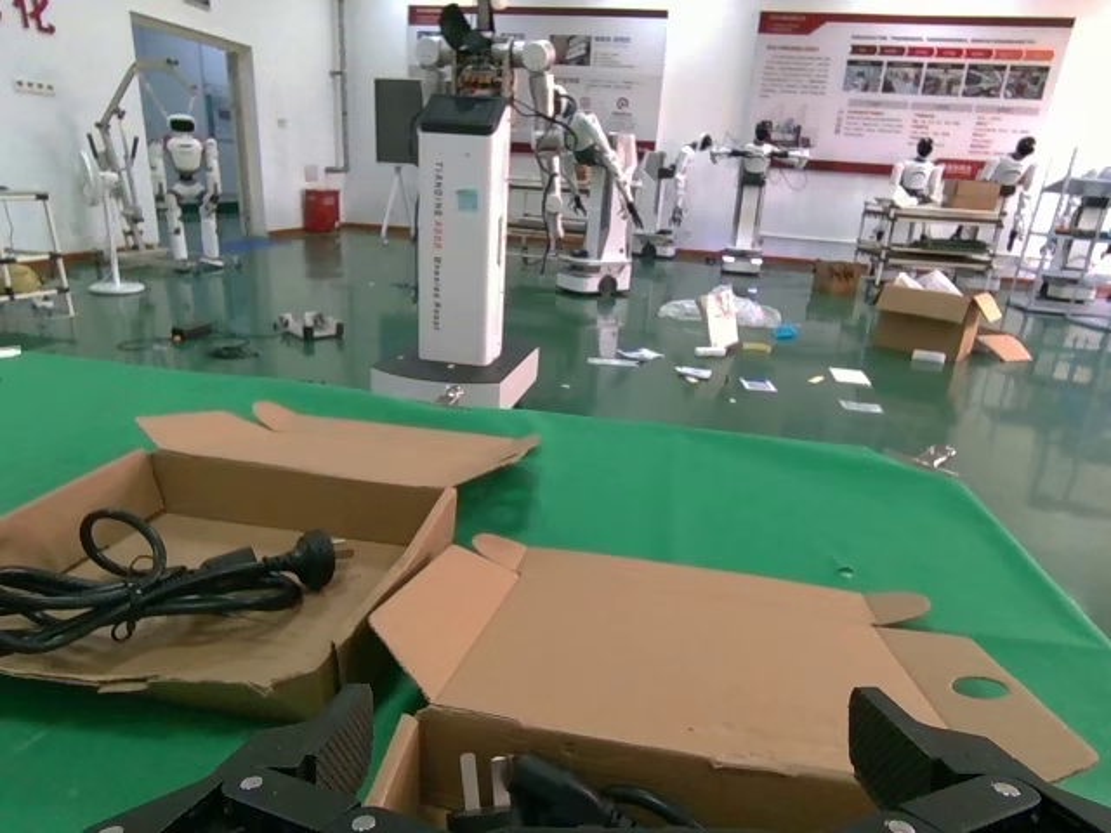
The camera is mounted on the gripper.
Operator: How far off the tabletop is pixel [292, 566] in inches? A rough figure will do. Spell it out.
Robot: One inch.
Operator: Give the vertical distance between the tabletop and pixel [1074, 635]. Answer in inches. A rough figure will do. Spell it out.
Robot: Zero inches.
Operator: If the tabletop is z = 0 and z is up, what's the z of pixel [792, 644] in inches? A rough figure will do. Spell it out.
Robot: One inch.
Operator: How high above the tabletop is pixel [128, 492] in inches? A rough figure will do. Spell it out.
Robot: One inch.
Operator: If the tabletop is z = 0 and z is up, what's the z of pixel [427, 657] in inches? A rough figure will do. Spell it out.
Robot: Two inches.
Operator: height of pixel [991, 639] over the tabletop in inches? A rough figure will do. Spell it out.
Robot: Zero inches.
